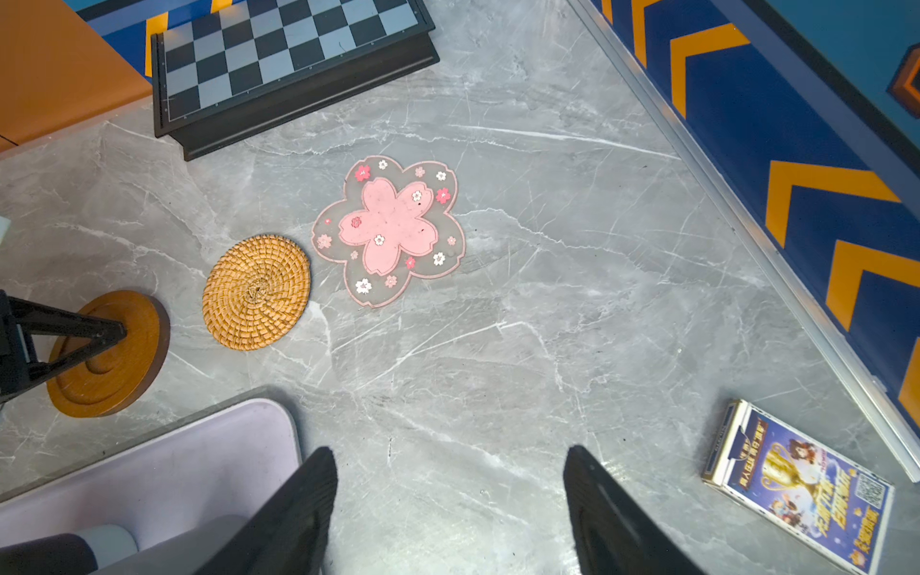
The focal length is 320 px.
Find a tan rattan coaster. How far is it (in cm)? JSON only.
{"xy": [257, 290], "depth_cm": 31.0}
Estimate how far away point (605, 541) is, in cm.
7.2
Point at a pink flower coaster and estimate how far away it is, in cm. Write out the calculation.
Location: (391, 232)
Opposite edges: (323, 257), (457, 191)
Apparent size = √((457 - 323)² + (257 - 191)²) = 149 px
True size ≈ 14.5 cm
Distance = focal length · true size / apparent size = 320 · 14.5 / 149 = 31.1 cm
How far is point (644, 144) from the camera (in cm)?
32.0
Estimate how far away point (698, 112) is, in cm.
35.7
